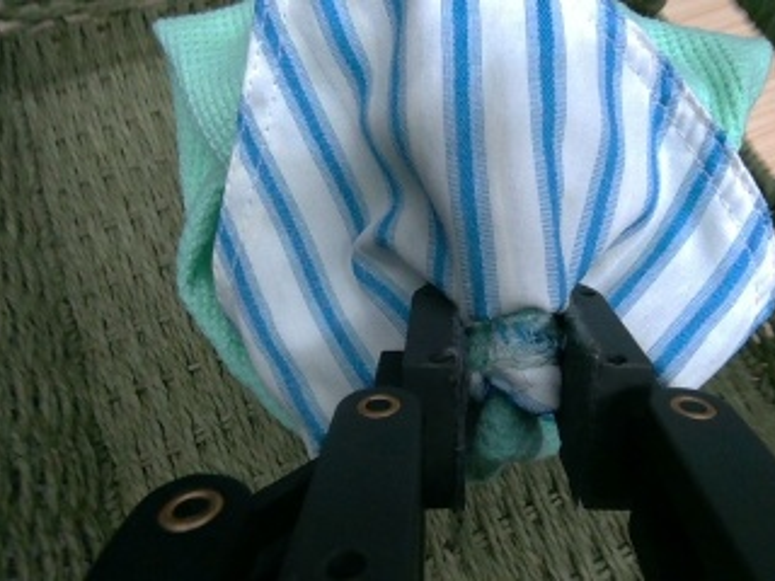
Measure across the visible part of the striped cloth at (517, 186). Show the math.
Actual span ≈ 9.6 cm
Opposite edges: (217, 238), (733, 150)
Span in pixels = √((733 − 217)² + (238 − 150)²) = 523 px
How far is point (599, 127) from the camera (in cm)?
8.8
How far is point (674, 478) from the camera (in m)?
0.061
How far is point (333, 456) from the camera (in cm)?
6.1
